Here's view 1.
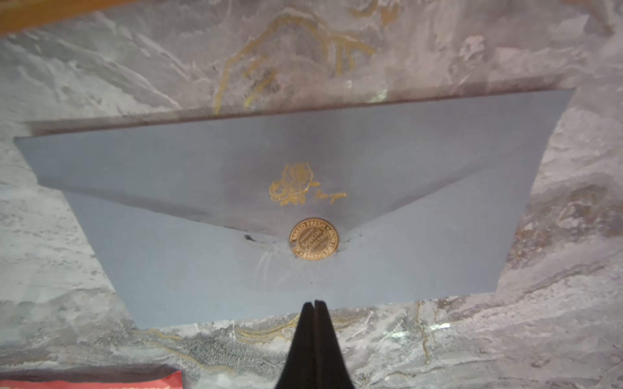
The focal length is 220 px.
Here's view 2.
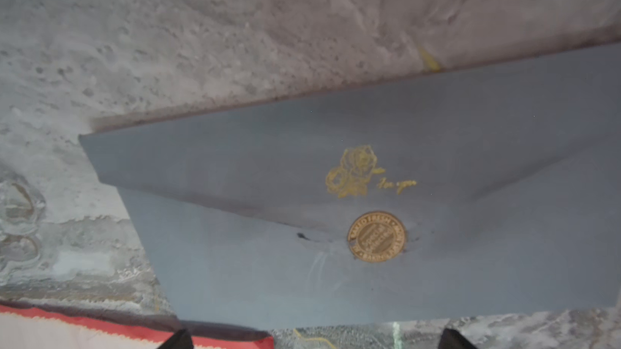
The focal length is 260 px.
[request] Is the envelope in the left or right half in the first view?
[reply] Left
